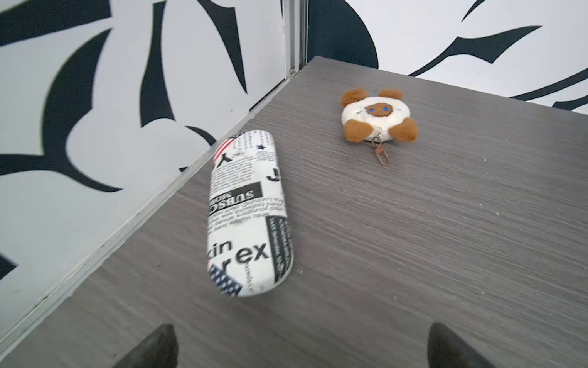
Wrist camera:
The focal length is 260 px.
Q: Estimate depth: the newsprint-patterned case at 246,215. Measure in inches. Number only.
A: 7.3
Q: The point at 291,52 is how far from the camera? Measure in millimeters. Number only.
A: 491
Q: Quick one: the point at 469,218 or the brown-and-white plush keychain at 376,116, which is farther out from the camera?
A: brown-and-white plush keychain at 376,116
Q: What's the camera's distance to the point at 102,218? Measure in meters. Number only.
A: 0.267
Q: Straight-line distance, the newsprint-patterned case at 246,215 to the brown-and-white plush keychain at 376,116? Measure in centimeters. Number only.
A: 17.6
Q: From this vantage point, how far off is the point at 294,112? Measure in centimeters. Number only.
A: 35.3
